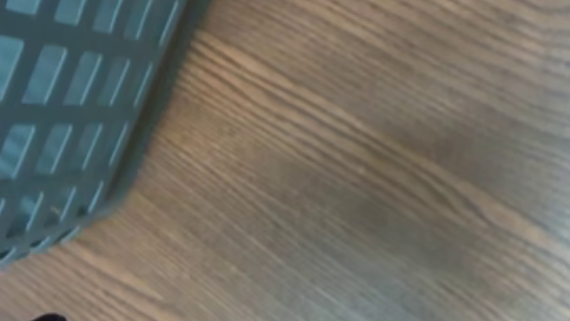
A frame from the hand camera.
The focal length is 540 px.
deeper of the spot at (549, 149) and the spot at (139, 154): the spot at (139, 154)
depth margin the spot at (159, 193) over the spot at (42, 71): 11.2 cm
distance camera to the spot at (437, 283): 29.2 cm
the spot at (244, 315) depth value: 33.9 cm
